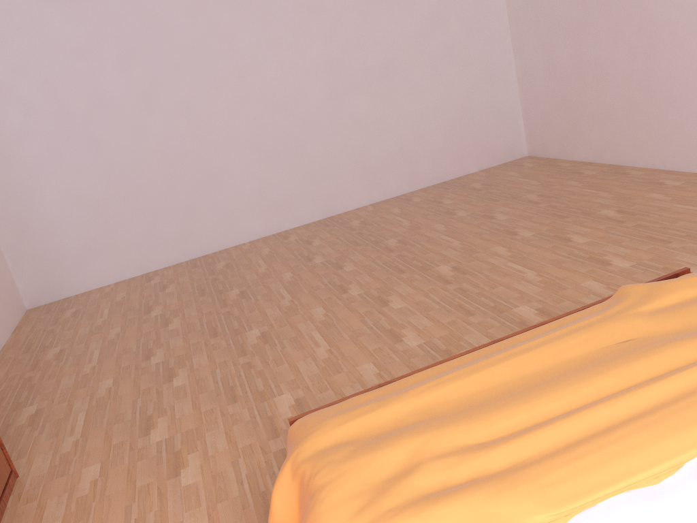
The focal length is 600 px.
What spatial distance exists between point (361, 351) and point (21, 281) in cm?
331

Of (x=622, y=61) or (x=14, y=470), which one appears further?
(x=622, y=61)

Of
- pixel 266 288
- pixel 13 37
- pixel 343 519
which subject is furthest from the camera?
pixel 13 37

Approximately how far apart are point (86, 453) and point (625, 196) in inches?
135

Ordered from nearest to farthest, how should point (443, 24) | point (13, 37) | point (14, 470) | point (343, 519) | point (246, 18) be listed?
point (343, 519) < point (14, 470) < point (13, 37) < point (246, 18) < point (443, 24)

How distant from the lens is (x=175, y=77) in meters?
4.73

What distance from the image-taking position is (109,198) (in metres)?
4.78

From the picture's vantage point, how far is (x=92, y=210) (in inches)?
187

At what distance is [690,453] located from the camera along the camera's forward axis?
119 centimetres

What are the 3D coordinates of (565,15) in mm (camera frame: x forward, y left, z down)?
(4771, -1714, -1945)

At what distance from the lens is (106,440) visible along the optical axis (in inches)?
97.4

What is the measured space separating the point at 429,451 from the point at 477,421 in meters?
0.15

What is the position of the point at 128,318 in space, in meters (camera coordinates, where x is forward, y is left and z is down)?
(3.95, 1.43, 0.37)

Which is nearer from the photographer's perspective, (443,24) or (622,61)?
(622,61)

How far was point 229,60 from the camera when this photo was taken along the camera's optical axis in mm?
4829

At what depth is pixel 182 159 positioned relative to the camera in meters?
4.88

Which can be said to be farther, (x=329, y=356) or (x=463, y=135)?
(x=463, y=135)

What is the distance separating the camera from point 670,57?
3965mm

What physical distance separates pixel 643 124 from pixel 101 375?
3.95 metres

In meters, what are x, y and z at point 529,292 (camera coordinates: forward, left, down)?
(2.87, -0.86, 0.15)

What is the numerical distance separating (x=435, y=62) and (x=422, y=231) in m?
1.93

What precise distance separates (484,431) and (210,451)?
1195 millimetres

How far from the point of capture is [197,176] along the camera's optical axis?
4.95 metres
